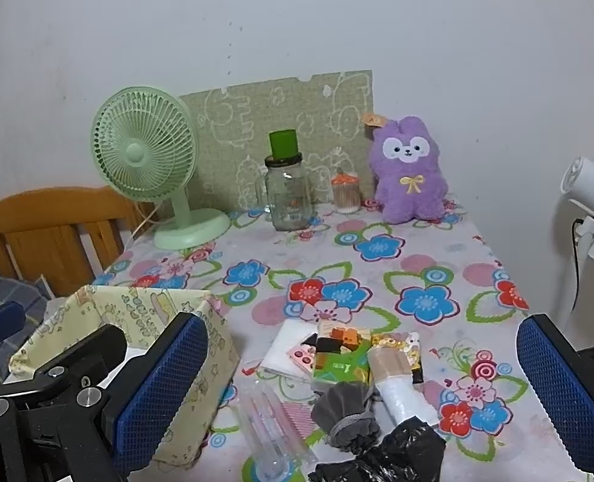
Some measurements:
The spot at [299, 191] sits 69.3 cm from the camera.
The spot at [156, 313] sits 39.5 cm from the camera.
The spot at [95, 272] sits 101.8 cm from the camera.
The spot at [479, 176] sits 75.1 cm from the camera.
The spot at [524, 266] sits 83.1 cm from the camera.
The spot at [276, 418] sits 31.4 cm from the camera.
